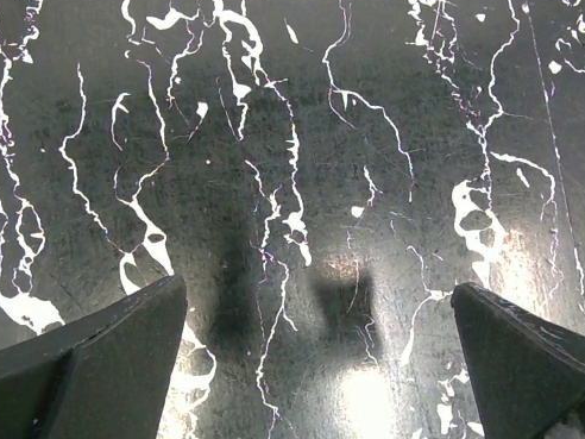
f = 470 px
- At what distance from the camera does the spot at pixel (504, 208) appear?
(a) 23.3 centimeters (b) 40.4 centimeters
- (a) 23.3 centimeters
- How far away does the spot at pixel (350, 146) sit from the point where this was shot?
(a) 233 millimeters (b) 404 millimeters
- (a) 233 millimeters
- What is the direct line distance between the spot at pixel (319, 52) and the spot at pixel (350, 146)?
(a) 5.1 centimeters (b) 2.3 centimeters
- (a) 5.1 centimeters
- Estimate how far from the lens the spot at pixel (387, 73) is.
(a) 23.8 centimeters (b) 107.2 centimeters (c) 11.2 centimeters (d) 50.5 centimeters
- (a) 23.8 centimeters
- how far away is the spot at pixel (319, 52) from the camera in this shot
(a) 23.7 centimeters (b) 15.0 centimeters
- (a) 23.7 centimeters
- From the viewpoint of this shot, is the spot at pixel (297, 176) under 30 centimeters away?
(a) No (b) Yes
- (b) Yes
